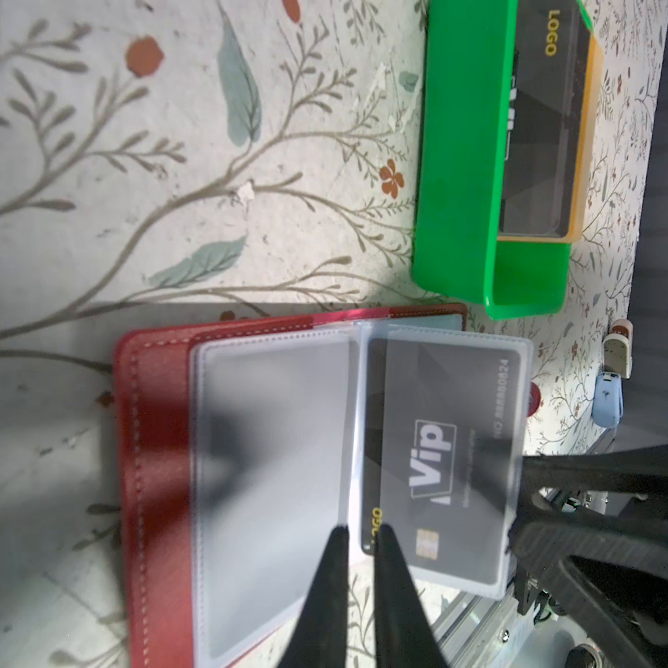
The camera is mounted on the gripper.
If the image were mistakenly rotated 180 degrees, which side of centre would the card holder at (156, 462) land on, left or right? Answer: Right.
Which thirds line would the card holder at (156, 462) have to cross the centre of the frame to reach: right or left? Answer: Right.
